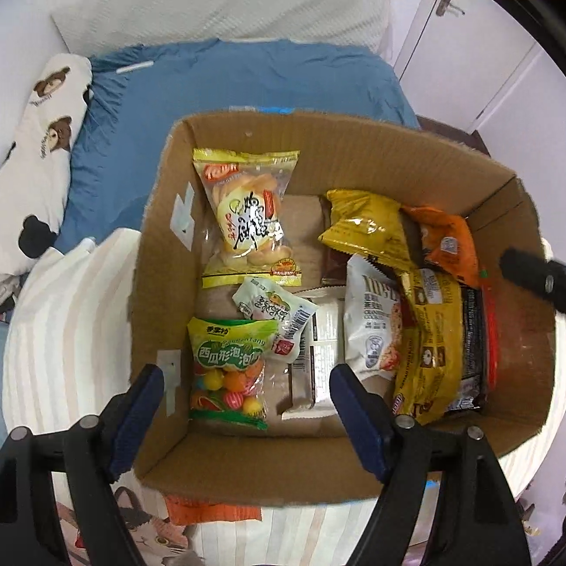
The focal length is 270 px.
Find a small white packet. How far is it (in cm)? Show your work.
Pixel: (274, 314)
Edge pixels: (232, 299), (301, 335)
Span in the image = sqrt((301 - 232)^2 + (335 - 299)^2) = 78 px
True span ≈ 6.2 cm
Depth = focal length * true span / span in the image = 270 * 6.2 / 78 = 21.5 cm
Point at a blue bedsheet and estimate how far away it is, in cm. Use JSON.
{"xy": [243, 81], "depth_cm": 72.0}
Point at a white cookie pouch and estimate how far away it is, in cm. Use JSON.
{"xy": [372, 321], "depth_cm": 18.2}
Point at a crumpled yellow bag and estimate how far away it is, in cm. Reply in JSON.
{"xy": [367, 228], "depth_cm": 19.7}
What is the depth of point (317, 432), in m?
0.207
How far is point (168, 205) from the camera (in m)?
0.169
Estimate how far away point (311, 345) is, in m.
0.197
